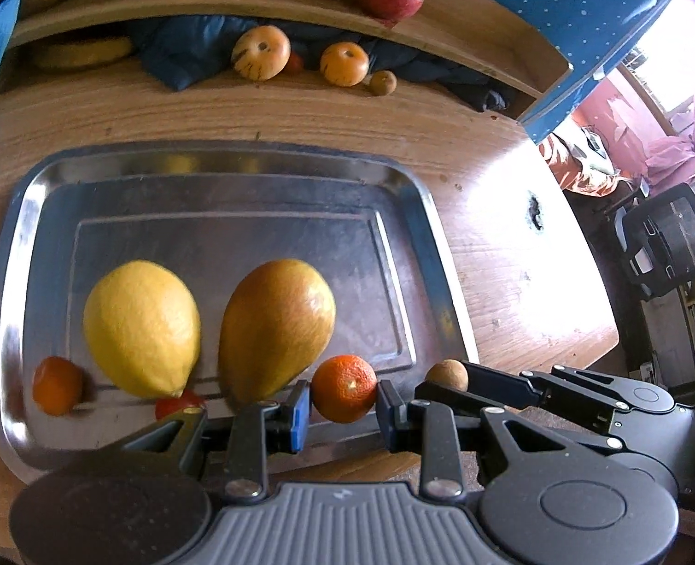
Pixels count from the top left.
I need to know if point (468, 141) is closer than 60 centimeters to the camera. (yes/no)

Yes.

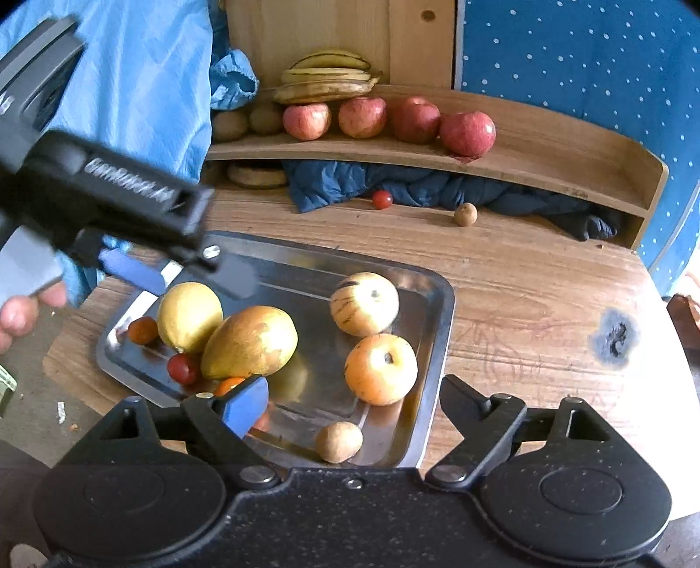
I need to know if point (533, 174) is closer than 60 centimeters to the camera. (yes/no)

Yes.

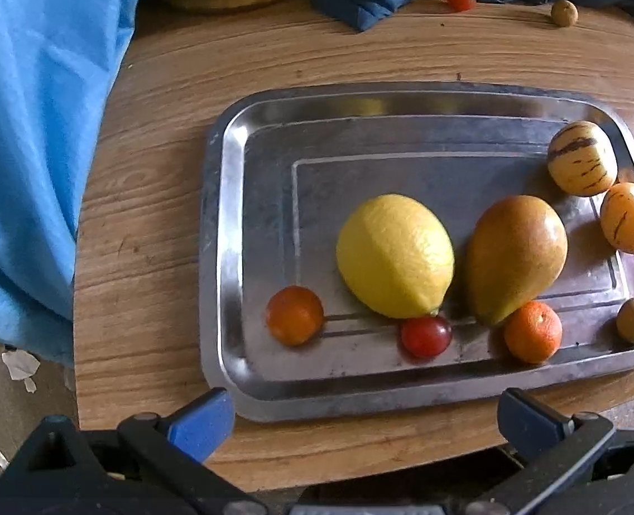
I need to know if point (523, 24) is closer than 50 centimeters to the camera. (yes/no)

Yes.

